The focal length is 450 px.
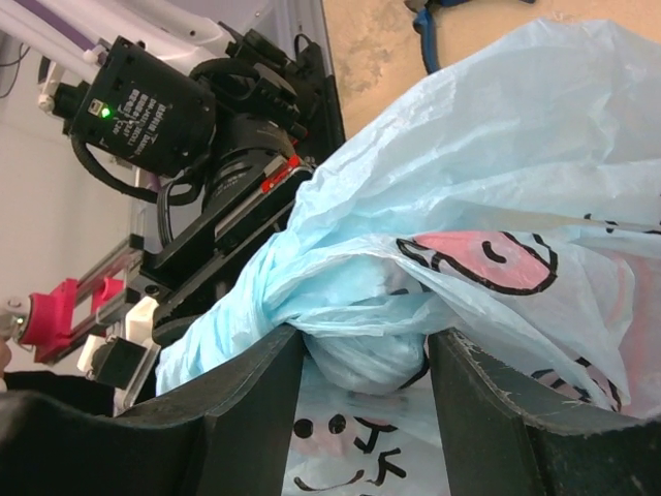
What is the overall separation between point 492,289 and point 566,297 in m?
0.024

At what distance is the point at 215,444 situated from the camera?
66 millimetres

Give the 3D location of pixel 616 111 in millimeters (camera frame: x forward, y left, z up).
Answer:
(134, -90, 43)

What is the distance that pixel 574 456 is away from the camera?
0.145ft

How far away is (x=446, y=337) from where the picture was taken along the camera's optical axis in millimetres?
119

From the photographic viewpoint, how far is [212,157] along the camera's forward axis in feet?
0.827

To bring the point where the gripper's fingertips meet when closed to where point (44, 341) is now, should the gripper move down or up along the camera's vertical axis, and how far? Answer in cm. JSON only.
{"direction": "down", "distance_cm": 17.1}

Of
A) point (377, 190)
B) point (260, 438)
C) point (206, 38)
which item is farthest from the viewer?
point (206, 38)

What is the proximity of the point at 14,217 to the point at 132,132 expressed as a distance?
2.491 metres

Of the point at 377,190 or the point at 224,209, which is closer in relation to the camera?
the point at 377,190

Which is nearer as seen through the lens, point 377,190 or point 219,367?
point 219,367

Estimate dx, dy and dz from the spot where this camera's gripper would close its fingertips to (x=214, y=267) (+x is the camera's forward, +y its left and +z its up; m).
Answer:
(0.046, 0.060, 0.020)

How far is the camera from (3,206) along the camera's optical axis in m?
2.260

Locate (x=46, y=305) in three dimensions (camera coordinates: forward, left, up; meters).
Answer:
(0.997, 0.598, -0.122)

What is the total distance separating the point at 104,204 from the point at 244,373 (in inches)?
111.31

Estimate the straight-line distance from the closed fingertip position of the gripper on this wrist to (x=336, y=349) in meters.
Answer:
0.014

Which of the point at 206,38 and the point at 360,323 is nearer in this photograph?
the point at 360,323

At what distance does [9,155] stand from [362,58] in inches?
95.31

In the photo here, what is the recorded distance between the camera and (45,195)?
240.8 cm

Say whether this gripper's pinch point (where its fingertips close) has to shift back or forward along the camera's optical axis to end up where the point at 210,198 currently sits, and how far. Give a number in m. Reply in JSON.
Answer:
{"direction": "forward", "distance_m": 0.085}

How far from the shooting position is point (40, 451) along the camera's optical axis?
38 mm

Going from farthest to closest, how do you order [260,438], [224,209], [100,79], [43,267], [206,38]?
[43,267]
[206,38]
[100,79]
[224,209]
[260,438]

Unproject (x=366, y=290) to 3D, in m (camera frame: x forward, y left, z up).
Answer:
(0.132, -0.011, -0.013)

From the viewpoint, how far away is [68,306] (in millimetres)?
1008

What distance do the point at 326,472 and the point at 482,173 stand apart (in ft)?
0.373

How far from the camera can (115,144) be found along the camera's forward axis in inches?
9.11

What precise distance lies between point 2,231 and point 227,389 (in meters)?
2.625
